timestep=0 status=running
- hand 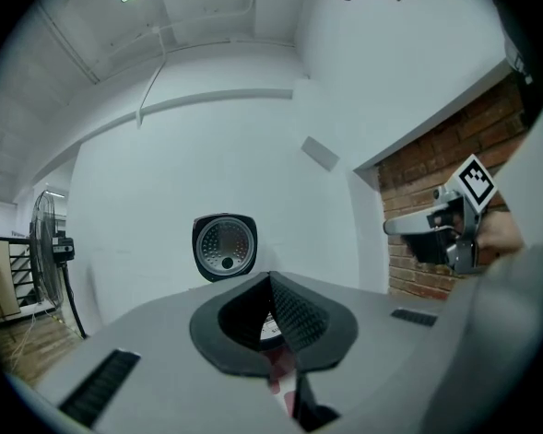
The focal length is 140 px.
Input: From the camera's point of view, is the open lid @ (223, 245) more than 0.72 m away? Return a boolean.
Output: False
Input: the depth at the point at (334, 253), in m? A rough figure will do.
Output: 0.79 m.
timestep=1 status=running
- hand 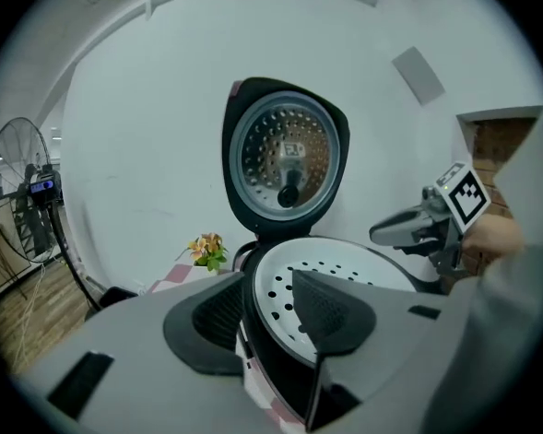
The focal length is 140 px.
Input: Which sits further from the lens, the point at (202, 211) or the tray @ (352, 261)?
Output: The point at (202, 211).
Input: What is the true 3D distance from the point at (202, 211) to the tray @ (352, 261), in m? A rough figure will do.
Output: 0.47 m.
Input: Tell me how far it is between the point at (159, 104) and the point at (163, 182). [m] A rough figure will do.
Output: 0.31 m.
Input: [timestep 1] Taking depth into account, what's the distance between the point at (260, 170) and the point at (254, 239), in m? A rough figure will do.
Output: 0.33 m.
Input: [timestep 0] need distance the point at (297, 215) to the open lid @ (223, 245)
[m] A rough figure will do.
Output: 0.44 m.
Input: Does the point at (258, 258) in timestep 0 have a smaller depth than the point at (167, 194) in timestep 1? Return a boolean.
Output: False
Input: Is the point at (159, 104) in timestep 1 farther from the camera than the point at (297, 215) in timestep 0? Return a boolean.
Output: False
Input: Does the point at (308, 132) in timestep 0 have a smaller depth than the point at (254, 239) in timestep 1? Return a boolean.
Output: False
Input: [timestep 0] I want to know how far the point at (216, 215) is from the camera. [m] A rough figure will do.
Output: 0.51 m.
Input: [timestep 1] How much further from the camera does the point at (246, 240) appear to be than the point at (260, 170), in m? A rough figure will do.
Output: 0.29 m.
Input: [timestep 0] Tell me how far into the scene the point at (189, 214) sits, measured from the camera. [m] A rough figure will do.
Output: 0.72 m.
